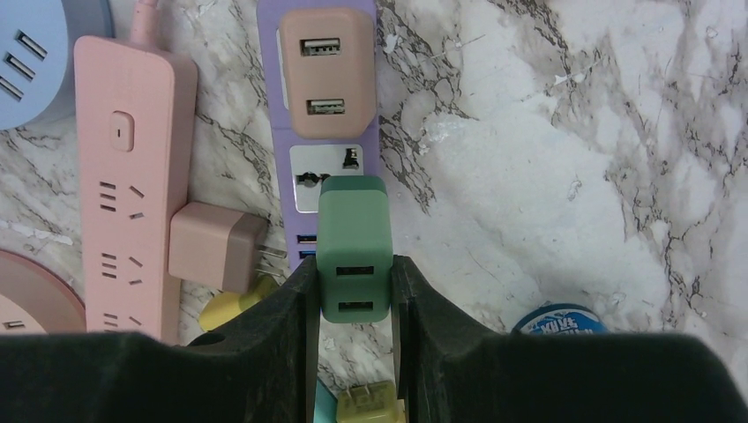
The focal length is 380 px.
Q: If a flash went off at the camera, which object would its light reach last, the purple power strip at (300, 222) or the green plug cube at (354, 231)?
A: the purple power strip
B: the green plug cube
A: A: the purple power strip
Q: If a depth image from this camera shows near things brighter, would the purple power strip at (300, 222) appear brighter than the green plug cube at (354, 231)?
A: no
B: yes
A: A: no
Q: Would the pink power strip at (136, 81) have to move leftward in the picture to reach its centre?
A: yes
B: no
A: B: no
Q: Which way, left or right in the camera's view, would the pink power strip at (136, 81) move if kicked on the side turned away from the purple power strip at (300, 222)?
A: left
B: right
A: B: right
